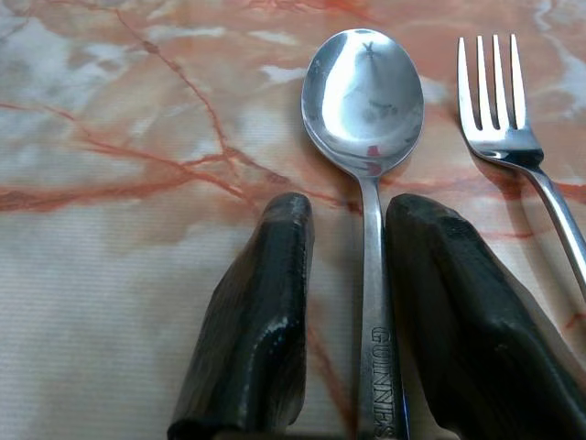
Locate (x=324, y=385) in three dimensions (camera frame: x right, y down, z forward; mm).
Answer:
(8, 39, 82)

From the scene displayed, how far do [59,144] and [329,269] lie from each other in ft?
0.336

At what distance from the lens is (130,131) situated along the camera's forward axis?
0.132m

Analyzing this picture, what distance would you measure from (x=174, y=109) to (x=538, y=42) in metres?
0.153

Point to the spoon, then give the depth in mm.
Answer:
(364,101), 138 mm

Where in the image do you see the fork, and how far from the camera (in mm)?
(500, 118), 128 mm

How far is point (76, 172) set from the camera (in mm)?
121

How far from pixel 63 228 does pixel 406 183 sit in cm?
10.9

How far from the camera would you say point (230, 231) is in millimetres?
108

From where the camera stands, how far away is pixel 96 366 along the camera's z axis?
93 mm

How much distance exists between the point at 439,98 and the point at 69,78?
5.74 inches

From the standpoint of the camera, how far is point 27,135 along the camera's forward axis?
0.428 ft

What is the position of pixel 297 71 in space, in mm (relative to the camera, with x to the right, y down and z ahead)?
(3, -54, 141)

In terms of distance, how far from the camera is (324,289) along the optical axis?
10.1 centimetres

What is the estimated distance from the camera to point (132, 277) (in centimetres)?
9.9

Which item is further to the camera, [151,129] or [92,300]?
[151,129]

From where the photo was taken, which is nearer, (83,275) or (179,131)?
(83,275)

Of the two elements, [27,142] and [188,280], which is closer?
[188,280]

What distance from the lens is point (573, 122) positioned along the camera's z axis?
0.119m
